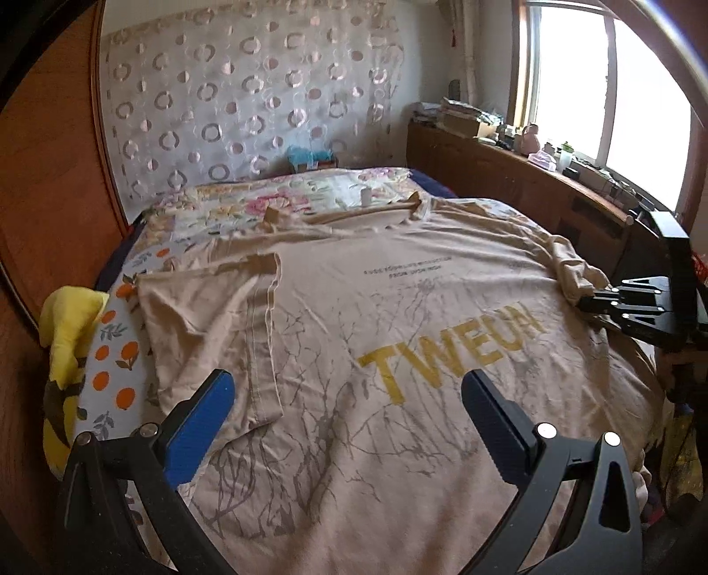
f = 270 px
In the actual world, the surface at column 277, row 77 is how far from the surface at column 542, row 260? Close to 1.96 meters.
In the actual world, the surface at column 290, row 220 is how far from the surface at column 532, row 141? Close to 1.75 meters.
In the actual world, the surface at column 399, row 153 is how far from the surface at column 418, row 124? Close to 0.32 meters.
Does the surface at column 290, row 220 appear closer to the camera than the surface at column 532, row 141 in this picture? Yes
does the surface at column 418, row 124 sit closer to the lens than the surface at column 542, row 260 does No
